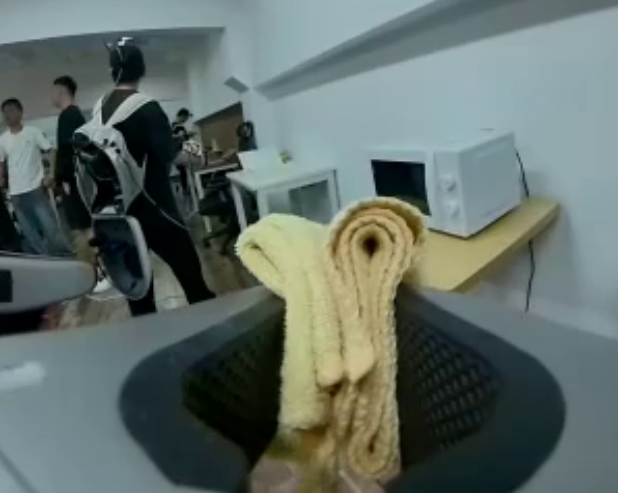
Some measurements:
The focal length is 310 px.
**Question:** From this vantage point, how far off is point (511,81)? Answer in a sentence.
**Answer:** Along the camera's viewing axis, point (511,81) is 0.838 metres out.

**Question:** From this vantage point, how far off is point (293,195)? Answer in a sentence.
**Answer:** Along the camera's viewing axis, point (293,195) is 2.909 metres out.

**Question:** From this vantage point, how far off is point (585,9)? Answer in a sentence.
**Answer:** Along the camera's viewing axis, point (585,9) is 0.514 metres out.

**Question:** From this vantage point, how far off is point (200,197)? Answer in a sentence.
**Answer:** Along the camera's viewing axis, point (200,197) is 3.301 metres out.

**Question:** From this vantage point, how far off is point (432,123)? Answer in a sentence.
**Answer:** Along the camera's viewing axis, point (432,123) is 1.230 metres out.

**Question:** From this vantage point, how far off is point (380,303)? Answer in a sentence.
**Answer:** Along the camera's viewing axis, point (380,303) is 0.106 metres out.

